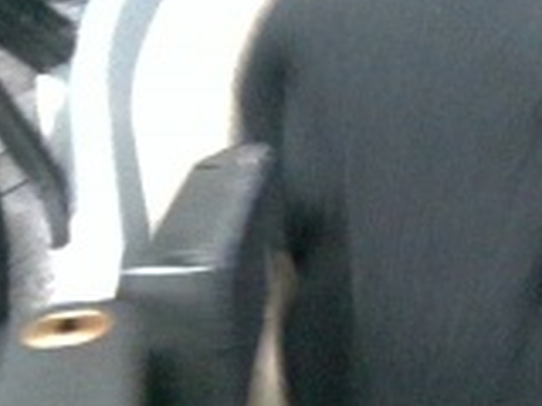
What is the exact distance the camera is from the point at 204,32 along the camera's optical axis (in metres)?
0.15

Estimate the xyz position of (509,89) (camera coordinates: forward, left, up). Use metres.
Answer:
(0.109, -0.036, 0.017)

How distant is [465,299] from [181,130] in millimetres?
69

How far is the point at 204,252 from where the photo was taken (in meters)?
0.08

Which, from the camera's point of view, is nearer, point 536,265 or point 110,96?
point 536,265

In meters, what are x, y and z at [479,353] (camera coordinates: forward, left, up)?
(0.096, -0.029, -0.021)

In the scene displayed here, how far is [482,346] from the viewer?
0.316ft

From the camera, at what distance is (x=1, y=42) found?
1.22 metres

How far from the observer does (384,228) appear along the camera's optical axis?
105 mm

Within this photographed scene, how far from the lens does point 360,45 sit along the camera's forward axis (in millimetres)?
114

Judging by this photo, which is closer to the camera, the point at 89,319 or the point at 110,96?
the point at 89,319

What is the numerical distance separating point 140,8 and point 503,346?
0.09 meters

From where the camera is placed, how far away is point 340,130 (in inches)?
4.32

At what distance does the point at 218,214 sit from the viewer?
9.3 centimetres

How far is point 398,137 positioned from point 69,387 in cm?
5.9

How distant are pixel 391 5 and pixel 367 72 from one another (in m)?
0.01

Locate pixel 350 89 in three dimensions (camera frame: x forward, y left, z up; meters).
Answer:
(0.111, -0.012, 0.017)

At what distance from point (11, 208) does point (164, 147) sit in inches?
45.51

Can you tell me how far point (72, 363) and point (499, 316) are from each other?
0.182 feet

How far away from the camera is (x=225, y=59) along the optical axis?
148 mm
